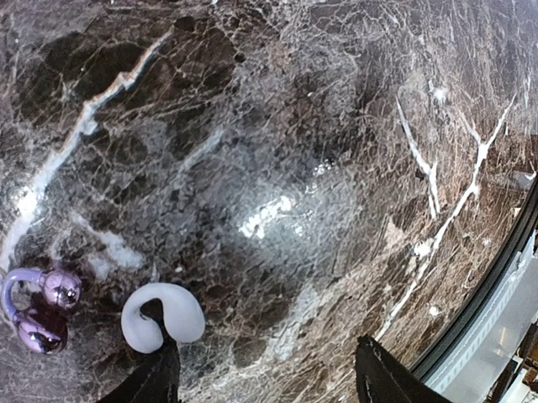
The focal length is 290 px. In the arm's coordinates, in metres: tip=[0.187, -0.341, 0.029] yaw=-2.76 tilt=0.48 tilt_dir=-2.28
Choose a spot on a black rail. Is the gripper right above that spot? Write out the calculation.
Black rail: pixel (445, 343)
Where the gripper would land: (251, 331)
Gap right in the image ~ 0.177 m
Gap up in the image ~ -0.091 m
Image right, in the arm's axes = (cos(yaw), sin(yaw)) = (cos(-2.76), sin(-2.76)) = (-0.928, -0.372)
Image up, in the arm's axes = (-sin(yaw), cos(yaw)) = (0.372, -0.928)
Move = gap right * image right + gap up * image up = 0.177 * (-0.928, -0.372) + (-0.091) * (0.372, -0.928) = (-0.198, 0.019) m
Target = tip + move = (0.187, -0.341) + (-0.198, 0.019) = (-0.011, -0.322) m
Distance to move = sqrt((-0.198)**2 + 0.019**2) = 0.199 m
Lined up (within 0.02 m)? 0.199 >= 0.02, so no
